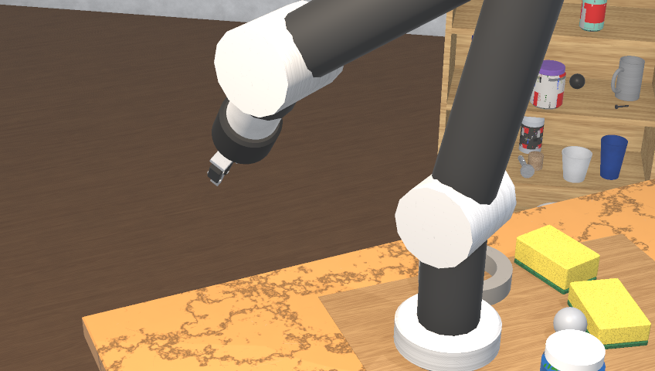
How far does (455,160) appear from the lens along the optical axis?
1067 mm

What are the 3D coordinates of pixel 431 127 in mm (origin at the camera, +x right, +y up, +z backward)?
(368, 207, -3823)

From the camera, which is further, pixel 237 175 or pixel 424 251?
pixel 237 175

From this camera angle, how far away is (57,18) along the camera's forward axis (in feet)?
15.69

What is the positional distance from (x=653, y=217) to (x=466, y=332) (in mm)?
434

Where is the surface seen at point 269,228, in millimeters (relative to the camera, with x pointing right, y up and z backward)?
(-173, -127, -3194)

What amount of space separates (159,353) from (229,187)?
2.23 metres

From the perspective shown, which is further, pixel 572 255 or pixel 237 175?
pixel 237 175

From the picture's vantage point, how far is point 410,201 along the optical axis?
1.10 m

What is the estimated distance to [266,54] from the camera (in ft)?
3.34

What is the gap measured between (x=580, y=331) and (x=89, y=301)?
2010 millimetres

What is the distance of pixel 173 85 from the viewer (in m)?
4.13

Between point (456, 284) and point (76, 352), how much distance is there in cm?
172.5

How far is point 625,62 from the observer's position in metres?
2.94

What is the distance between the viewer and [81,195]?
3363 mm

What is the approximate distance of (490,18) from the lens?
984 mm

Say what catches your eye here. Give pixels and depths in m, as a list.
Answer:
- sponge (555, 258): 1.302 m

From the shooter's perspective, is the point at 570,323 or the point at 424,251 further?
the point at 570,323
